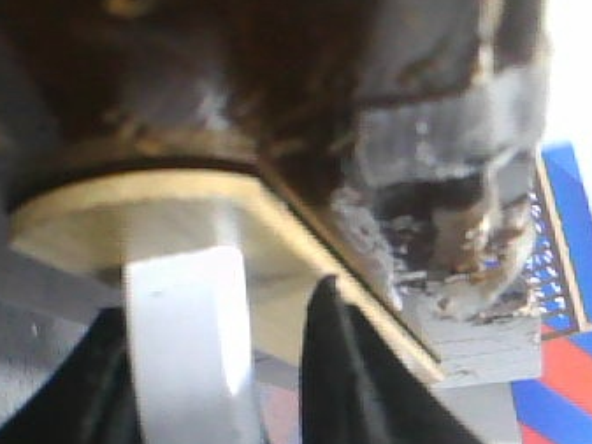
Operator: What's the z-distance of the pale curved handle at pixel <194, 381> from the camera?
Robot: about 10.1 cm
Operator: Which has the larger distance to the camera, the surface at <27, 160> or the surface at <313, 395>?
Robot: the surface at <313, 395>
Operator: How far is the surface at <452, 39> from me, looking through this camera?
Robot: about 7.9 cm
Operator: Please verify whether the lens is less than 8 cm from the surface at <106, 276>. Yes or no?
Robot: no
